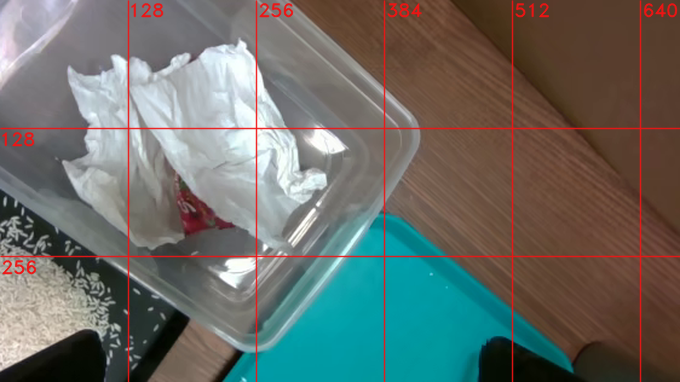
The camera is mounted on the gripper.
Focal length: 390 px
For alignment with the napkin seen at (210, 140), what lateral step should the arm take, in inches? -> Left: 2.5 in
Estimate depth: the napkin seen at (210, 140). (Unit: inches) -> 11.7 in
